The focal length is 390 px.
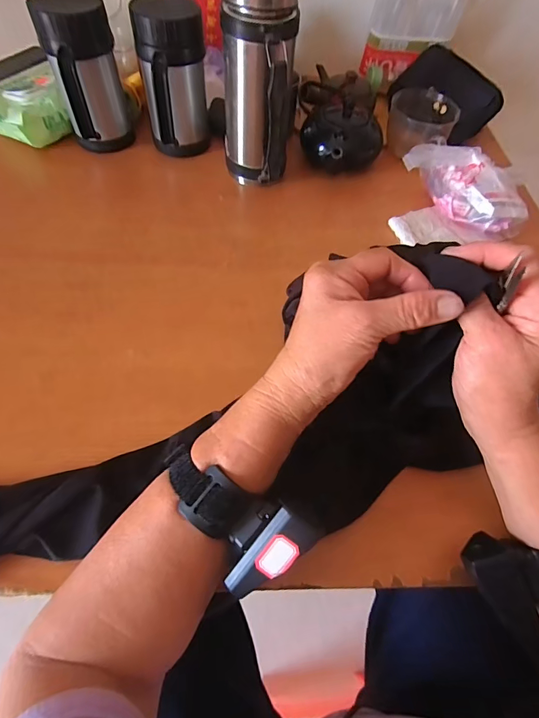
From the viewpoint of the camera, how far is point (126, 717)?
216 millimetres

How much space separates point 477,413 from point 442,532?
12.3cm

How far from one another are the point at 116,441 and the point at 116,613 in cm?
15.9

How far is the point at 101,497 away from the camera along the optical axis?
12.31 inches

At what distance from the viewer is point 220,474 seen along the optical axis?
0.813 ft

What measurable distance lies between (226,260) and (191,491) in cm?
32.5

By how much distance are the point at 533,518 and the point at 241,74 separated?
1.774ft

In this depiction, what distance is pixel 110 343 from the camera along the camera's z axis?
1.370ft

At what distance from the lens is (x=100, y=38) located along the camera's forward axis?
1.639 ft

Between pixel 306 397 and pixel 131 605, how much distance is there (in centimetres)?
16.4

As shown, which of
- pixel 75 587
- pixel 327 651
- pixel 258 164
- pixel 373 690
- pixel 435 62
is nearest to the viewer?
pixel 75 587

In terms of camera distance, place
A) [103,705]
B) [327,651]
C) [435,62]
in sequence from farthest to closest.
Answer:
[327,651], [435,62], [103,705]

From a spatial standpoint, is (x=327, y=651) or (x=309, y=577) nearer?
(x=309, y=577)

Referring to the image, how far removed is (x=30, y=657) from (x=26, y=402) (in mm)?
221

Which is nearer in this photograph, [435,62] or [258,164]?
[258,164]

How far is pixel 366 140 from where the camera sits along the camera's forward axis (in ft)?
1.907

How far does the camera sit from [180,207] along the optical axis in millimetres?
546

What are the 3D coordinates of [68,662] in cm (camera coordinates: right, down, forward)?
(-11.4, 17.2, 22.5)

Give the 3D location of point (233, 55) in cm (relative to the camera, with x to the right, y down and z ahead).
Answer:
(-4.2, -35.2, 44.8)

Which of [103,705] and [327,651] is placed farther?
[327,651]

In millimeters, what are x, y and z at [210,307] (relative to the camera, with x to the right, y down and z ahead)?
(-68, -59, 448)

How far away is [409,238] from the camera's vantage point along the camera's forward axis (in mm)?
513

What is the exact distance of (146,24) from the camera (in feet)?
1.541
